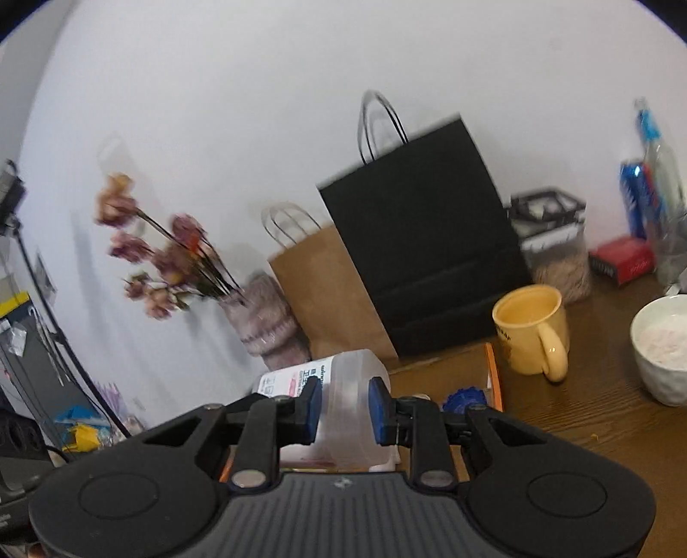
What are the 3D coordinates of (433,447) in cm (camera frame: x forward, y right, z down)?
(6.9, 2.1, 3.3)

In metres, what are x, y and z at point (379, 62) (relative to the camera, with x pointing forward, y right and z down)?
(0.435, 0.061, -0.433)

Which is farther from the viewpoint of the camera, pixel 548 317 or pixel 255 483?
pixel 548 317

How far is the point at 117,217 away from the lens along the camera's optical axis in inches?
15.98

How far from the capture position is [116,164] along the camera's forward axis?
750 mm

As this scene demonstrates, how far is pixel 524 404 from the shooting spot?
1.028 feet

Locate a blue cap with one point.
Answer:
(466, 399)

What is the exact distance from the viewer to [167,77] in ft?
1.84

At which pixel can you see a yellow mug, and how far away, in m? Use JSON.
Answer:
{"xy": [532, 333], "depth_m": 0.319}

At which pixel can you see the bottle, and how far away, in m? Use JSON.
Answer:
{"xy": [343, 412], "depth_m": 0.146}

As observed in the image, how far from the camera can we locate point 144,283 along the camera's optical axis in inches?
27.36

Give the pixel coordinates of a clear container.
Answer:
(554, 245)

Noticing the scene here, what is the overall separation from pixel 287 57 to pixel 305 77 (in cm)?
6.6

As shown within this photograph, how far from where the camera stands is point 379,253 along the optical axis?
49.5 cm

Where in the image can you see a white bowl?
(661, 347)

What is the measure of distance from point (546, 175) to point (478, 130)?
5.52 inches

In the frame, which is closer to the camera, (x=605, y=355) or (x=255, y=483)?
(x=255, y=483)

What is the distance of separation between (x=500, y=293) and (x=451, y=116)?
30.4 centimetres

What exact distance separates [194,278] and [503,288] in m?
0.56

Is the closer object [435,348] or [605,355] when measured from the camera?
[605,355]

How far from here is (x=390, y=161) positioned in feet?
1.40

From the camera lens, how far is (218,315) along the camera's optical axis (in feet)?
2.82
